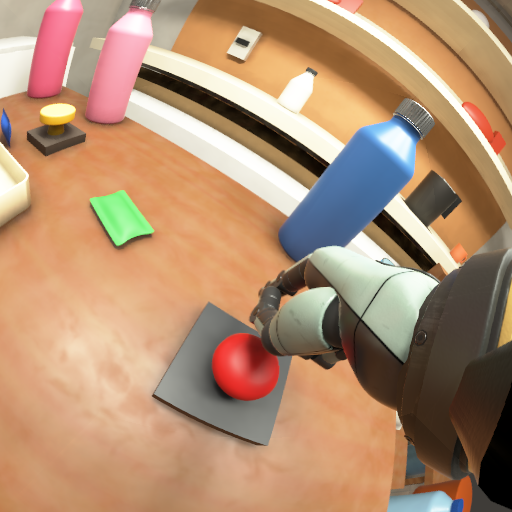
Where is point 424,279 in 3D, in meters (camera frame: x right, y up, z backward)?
(0.054, -0.008, -0.061)

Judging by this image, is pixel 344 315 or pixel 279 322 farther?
pixel 279 322

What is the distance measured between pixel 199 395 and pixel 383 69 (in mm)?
1645

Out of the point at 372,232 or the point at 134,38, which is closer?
the point at 134,38

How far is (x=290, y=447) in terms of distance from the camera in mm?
181

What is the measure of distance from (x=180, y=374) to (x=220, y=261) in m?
0.165

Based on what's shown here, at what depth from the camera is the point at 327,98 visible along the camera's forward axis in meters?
1.139

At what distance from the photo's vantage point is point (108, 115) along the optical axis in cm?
36.3

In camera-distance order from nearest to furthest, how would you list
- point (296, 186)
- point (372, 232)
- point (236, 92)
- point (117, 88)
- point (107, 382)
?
point (107, 382), point (117, 88), point (236, 92), point (296, 186), point (372, 232)

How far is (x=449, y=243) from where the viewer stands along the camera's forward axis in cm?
136.4

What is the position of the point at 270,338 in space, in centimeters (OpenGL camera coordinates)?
(0.7, -4.2, -11.3)

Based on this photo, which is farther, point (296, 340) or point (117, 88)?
point (117, 88)

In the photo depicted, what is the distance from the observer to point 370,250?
0.892 meters

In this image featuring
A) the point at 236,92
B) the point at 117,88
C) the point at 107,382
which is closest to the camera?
the point at 107,382

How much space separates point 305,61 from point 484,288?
1.570 meters

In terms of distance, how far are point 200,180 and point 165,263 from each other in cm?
21.3

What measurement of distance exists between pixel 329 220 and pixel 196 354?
0.252m

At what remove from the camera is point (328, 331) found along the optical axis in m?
0.083

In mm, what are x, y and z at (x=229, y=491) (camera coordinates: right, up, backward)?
(-23, -207, -127)

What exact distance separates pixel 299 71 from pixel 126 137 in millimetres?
1242

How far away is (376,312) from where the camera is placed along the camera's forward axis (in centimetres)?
6.1

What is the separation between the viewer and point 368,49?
74.6cm

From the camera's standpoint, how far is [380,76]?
0.947 metres
